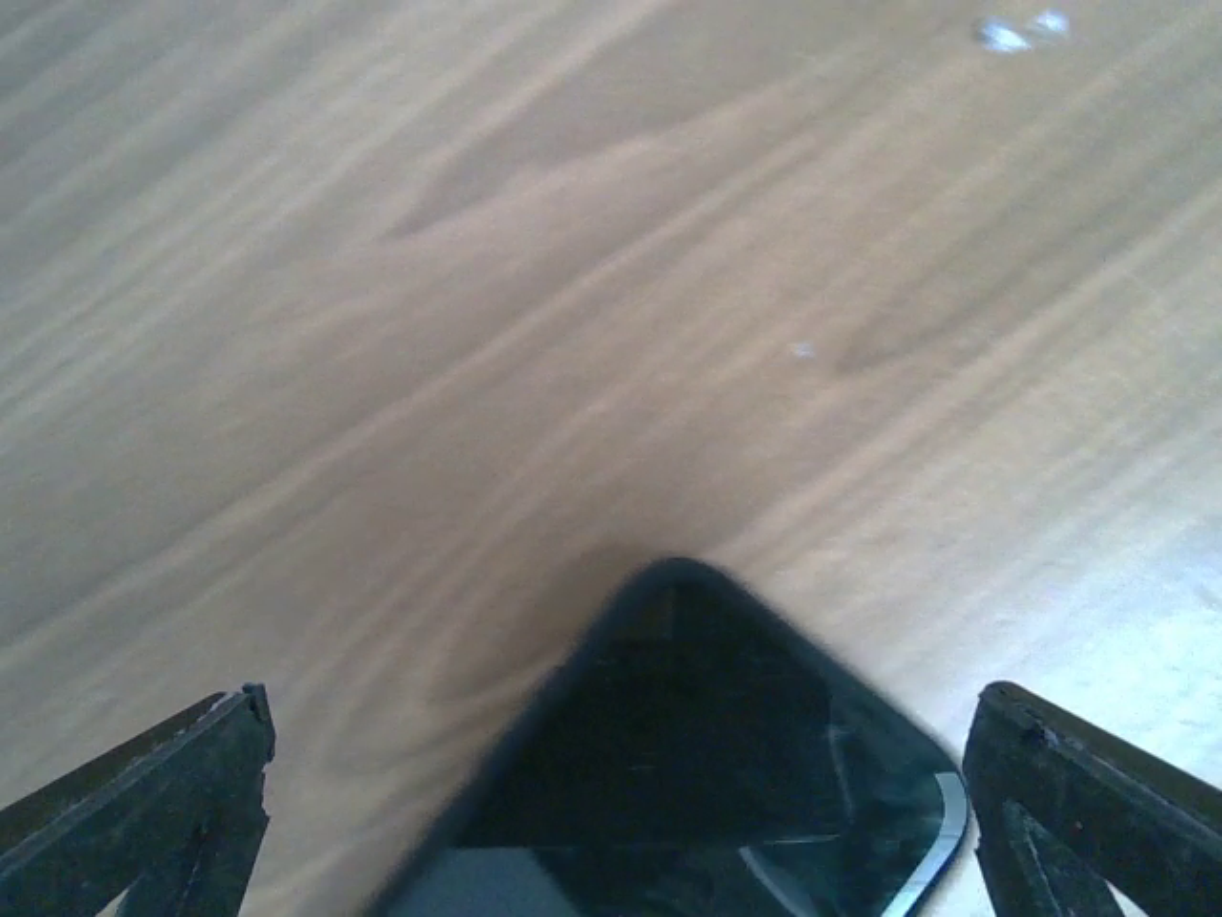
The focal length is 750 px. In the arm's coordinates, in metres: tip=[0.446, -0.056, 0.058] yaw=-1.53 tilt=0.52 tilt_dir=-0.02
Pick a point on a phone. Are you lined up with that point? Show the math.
Phone: pixel (701, 765)
Going straight down, the gripper lands at: (606, 669)
Gap right in the picture ≈ 0.018 m
Gap up in the picture ≈ -0.019 m
Picture right, in the arm's axes = (cos(yaw), sin(yaw)) = (cos(-1.53), sin(-1.53)) = (0.041, -0.999)
Picture up, in the arm's axes = (-sin(yaw), cos(yaw)) = (0.999, 0.041)
Move = gap right × picture right + gap up × picture up = 0.018 × (0.041, -0.999) + (-0.019) × (0.999, 0.041) = (-0.018, -0.019) m
Target = tip + move = (0.446, -0.056) + (-0.018, -0.019) = (0.428, -0.075) m
Distance to move = √((-0.018)² + (-0.019)²) = 0.026 m
Lined up (within 0.02 m)? 0.026 ≥ 0.02, so no
